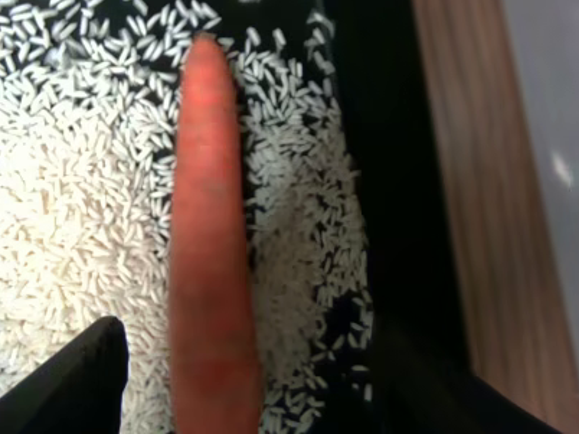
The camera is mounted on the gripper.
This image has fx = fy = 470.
**Question:** Is the fingertip distance to the orange carrot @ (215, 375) shorter than 0.04 m?
**Answer:** nope

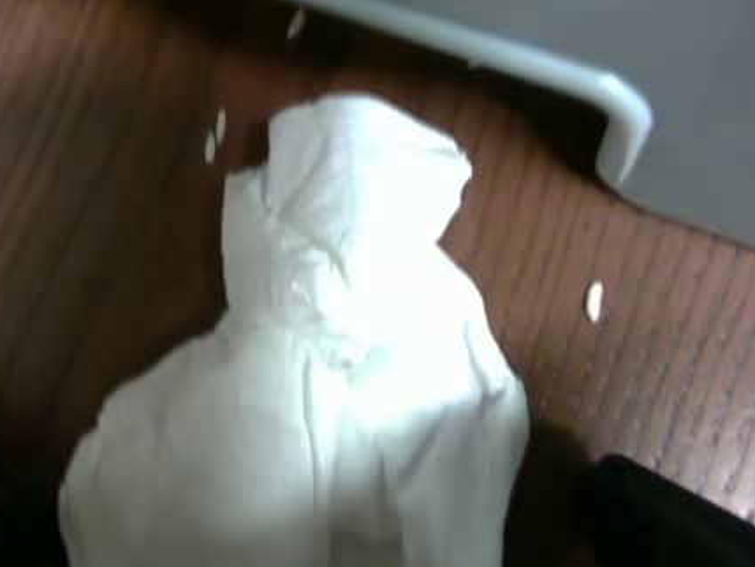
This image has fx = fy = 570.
**Question:** Is the fingertip distance to the white tissue shorter than 0.03 m?
**Answer:** yep

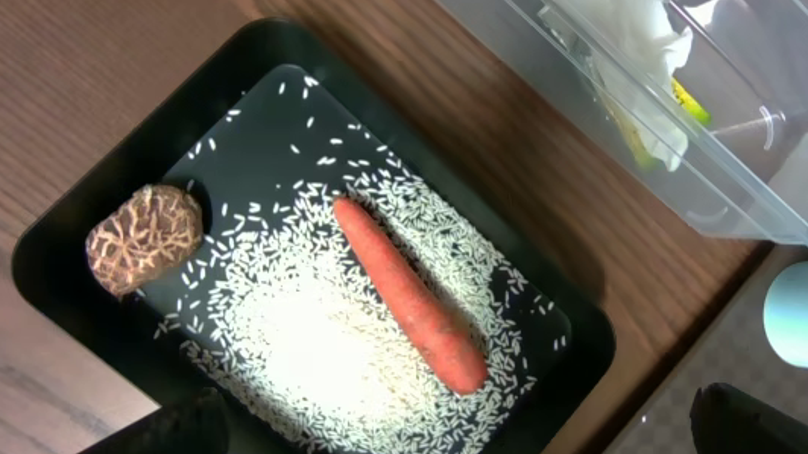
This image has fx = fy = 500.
**Question:** Is the fingertip distance to the white tissue shorter than 0.2 m?
**Answer:** nope

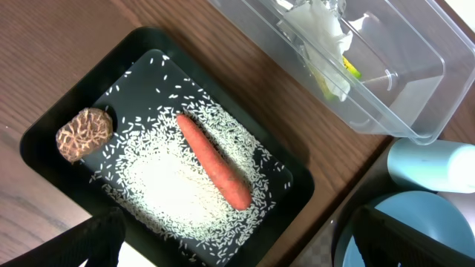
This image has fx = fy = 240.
**Question:** Is the fingertip distance to the black tray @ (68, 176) shorter than 0.17 m?
**Answer:** nope

